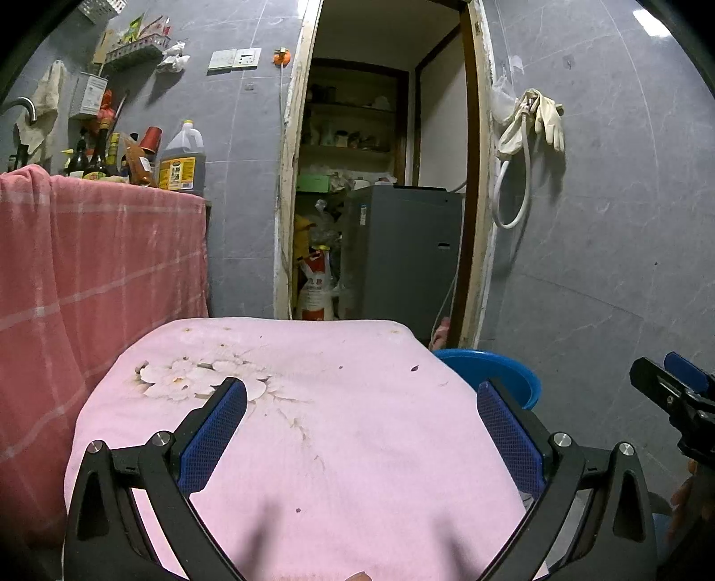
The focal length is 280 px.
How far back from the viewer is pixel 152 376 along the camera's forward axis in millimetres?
244

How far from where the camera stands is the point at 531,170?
2.562 feet

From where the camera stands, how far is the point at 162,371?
0.258 meters

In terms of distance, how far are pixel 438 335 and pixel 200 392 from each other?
1278mm

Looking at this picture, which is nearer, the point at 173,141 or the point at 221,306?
the point at 173,141

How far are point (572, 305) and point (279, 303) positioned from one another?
0.933 meters

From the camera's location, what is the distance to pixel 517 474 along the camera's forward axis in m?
0.064

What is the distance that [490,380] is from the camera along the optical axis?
0.100 metres

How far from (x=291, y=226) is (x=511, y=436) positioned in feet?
2.682

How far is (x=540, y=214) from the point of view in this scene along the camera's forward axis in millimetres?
780

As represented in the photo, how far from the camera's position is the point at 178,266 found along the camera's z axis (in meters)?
0.501

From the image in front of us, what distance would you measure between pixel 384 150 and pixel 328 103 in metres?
0.606

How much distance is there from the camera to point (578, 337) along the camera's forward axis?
2.067ft

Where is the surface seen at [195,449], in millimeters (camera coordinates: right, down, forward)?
(-49, 45, 63)

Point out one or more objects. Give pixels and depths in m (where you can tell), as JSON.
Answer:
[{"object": "oil jug", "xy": [182, 161], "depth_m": 0.569}, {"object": "hose", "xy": [527, 161], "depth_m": 0.714}, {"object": "grey appliance", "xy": [402, 250], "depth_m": 1.263}, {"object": "pink cloth", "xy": [313, 425], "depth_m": 0.219}, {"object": "red checked cloth", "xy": [98, 277]}, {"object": "open doorway", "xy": [380, 179]}]

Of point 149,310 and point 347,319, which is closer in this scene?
point 149,310

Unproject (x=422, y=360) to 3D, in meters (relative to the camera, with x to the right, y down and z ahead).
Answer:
(0.085, 0.079, 0.349)

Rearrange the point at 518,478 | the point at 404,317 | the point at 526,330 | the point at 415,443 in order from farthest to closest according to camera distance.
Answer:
the point at 404,317
the point at 526,330
the point at 415,443
the point at 518,478
